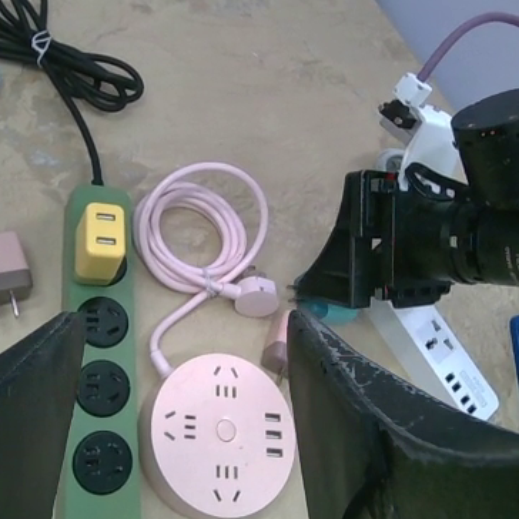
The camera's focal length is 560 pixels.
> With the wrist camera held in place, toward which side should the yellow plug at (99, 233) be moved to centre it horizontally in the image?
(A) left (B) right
(B) right
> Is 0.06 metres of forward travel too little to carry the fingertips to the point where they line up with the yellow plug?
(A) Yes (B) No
(A) Yes
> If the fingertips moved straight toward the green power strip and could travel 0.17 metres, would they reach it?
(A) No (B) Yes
(A) No
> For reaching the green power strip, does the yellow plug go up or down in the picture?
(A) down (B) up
(A) down
